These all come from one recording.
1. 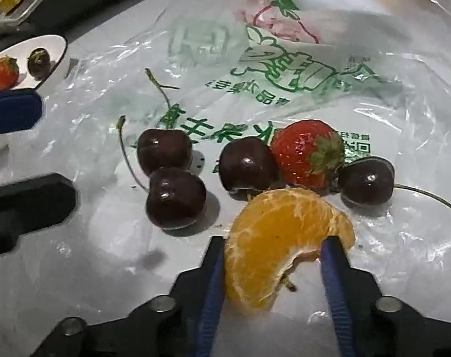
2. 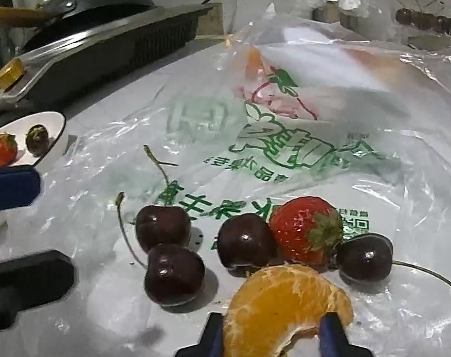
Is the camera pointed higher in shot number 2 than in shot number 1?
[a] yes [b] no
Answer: a
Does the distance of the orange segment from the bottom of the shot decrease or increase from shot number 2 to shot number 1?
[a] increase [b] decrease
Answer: a
